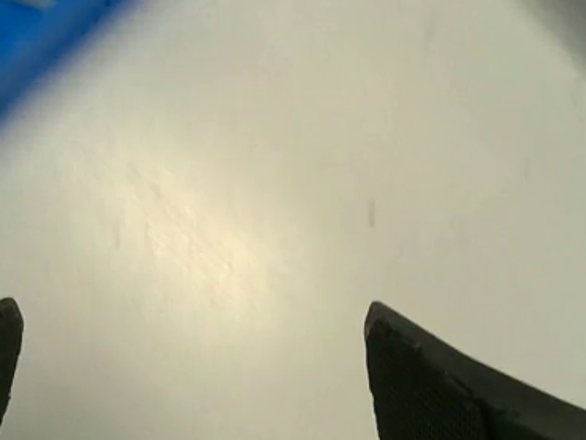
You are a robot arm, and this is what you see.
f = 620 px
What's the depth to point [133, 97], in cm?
44.1 centimeters.

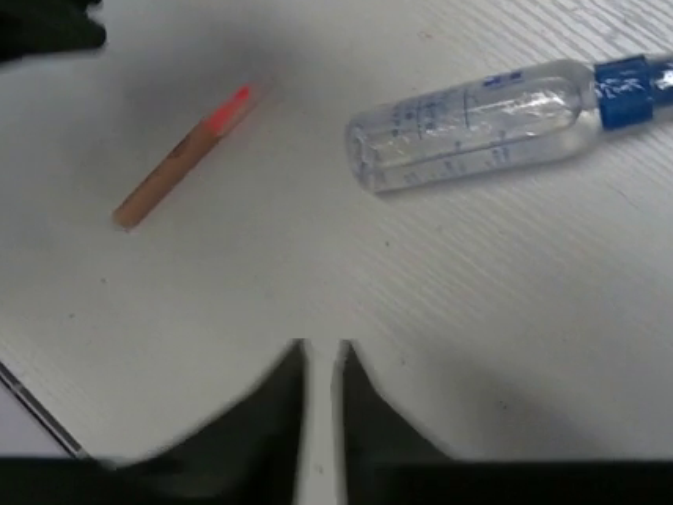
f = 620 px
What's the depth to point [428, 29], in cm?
24.9 centimeters.

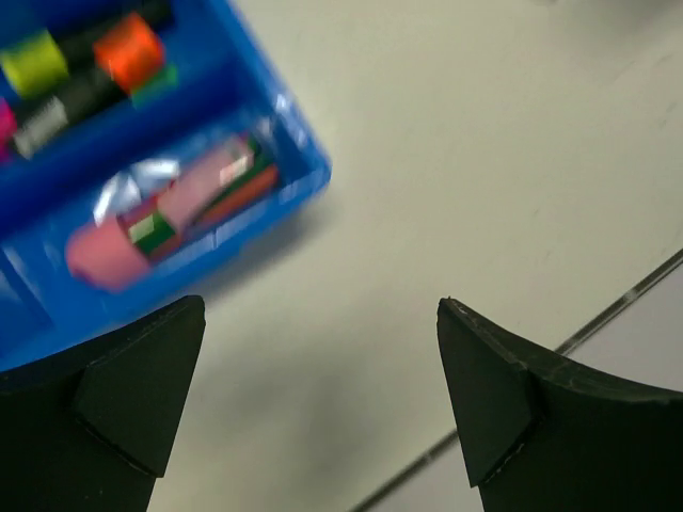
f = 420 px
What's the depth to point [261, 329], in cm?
29.3 centimeters.

